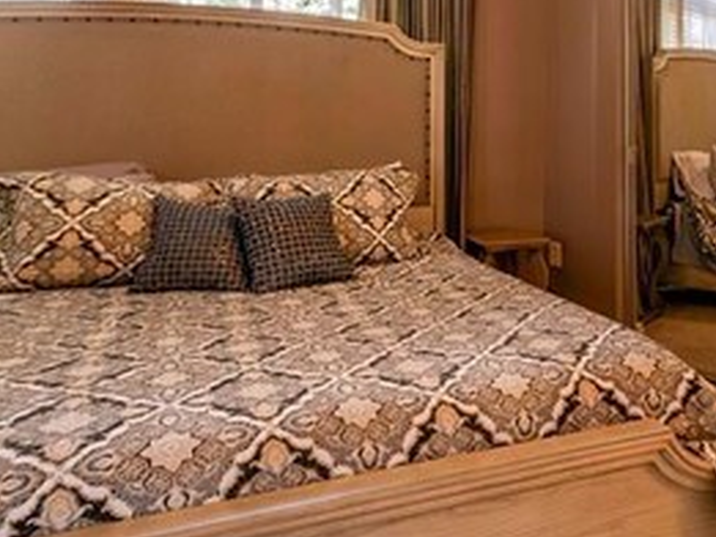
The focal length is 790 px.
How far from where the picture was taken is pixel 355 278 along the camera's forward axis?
274 cm

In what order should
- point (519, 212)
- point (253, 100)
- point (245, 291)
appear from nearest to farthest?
point (245, 291) < point (253, 100) < point (519, 212)

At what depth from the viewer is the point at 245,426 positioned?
1.48 m

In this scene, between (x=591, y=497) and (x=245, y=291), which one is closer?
(x=591, y=497)

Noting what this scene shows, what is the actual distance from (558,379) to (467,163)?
2.48 m

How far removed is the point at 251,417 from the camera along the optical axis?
4.92ft

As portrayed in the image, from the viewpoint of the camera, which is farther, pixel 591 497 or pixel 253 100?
pixel 253 100

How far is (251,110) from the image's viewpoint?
3579 millimetres

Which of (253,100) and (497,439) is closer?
(497,439)

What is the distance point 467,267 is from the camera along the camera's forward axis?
2.85m

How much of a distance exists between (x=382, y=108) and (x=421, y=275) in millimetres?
1292

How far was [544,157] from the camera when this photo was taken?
4212 mm

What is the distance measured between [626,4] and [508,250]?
1339 mm

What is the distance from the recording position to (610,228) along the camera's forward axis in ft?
12.5

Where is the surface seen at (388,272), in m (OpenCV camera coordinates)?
(0.12, 0.01, 2.81)

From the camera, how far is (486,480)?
1496mm

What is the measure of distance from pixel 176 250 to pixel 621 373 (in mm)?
1506

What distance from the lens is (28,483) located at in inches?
54.4

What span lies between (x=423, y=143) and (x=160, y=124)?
118 centimetres

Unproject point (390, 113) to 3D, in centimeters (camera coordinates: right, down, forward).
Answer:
(17, -74, 375)

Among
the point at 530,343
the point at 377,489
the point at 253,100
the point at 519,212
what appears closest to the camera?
the point at 377,489

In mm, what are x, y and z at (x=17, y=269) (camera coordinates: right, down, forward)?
(-1004, -17, 2712)

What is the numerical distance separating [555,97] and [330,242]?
1.96 meters
